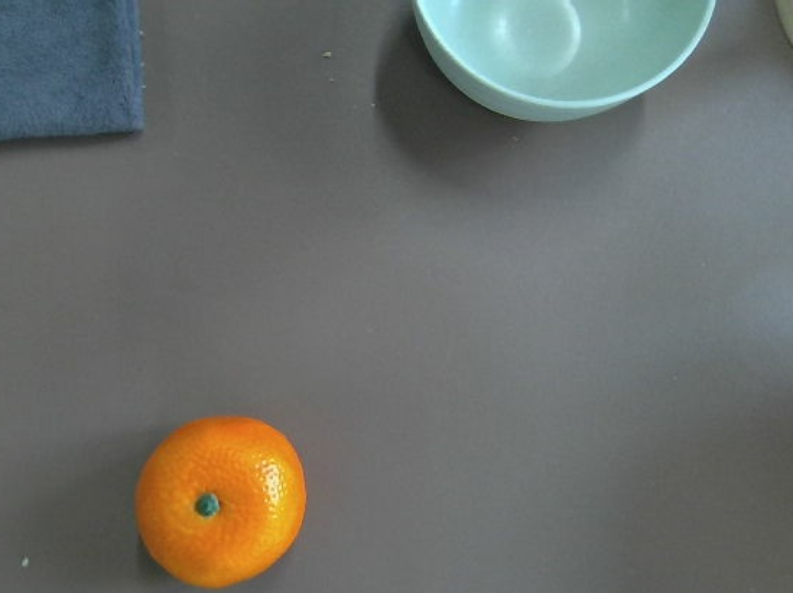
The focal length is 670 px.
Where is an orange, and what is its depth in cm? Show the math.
Position in the image: (220, 494)
Opposite edges: (136, 502), (305, 502)
Apparent size = 305 - 136 = 169 px
Physical size ~ 6.9 cm
Distance from the camera = focal length * physical size / apparent size = 670 * 6.9 / 169 = 27.4 cm
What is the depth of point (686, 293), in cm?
32.9
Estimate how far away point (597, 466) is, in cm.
32.0
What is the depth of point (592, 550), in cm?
31.6
